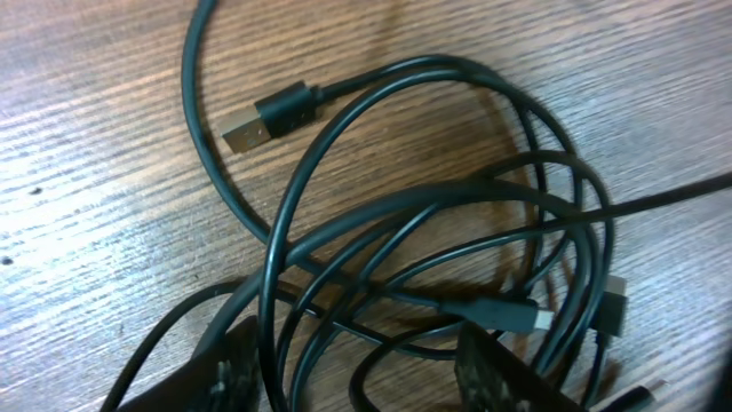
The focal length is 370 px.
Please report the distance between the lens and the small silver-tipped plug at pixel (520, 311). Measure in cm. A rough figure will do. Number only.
13
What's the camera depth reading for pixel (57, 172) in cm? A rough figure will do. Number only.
11
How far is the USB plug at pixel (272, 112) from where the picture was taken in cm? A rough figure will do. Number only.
11
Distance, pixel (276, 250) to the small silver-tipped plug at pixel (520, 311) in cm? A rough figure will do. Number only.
9
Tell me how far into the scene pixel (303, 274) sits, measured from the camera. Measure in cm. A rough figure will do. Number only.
12
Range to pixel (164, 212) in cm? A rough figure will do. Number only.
11
